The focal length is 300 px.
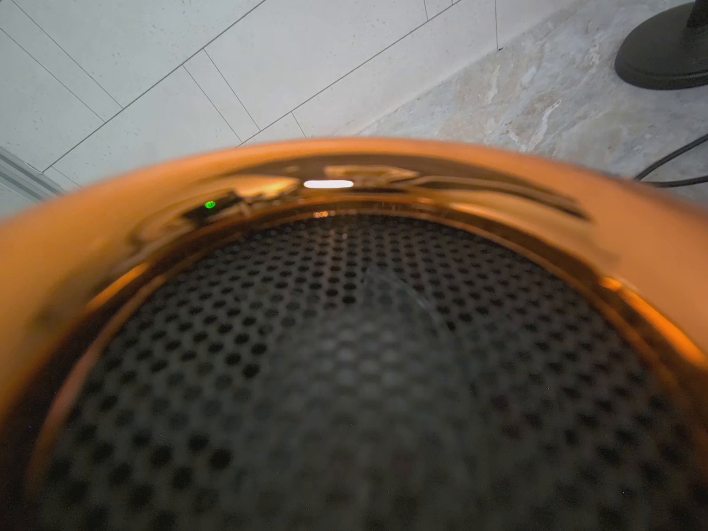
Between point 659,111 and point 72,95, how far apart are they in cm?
74.8

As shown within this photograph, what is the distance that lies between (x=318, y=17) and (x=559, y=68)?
331mm

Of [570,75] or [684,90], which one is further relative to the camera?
[570,75]

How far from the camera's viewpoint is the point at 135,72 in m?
0.454

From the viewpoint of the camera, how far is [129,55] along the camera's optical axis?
0.439m

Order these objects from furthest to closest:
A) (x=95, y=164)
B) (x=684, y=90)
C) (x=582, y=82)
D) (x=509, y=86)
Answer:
(x=95, y=164)
(x=509, y=86)
(x=582, y=82)
(x=684, y=90)

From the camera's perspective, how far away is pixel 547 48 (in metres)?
0.398

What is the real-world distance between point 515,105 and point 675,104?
0.143 m

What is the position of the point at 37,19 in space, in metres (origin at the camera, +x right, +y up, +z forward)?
(-0.406, 0.297, 0.398)

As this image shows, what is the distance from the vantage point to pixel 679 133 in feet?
0.891

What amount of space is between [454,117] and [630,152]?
0.646 feet

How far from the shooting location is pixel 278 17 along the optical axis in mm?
435

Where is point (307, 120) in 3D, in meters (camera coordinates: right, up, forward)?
(-0.083, 0.242, 0.541)

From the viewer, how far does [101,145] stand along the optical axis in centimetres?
51.8

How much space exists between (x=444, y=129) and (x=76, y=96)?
1.797 feet

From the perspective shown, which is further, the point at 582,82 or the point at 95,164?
the point at 95,164

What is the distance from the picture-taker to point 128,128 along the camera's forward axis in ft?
1.662

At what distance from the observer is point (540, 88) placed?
367 mm

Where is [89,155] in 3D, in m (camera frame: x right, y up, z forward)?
(-0.455, 0.177, 0.523)

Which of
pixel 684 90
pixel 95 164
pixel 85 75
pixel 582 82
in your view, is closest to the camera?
pixel 684 90

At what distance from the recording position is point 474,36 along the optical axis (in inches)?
18.83

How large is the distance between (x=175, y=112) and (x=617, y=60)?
23.98 inches

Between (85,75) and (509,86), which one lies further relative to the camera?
(85,75)
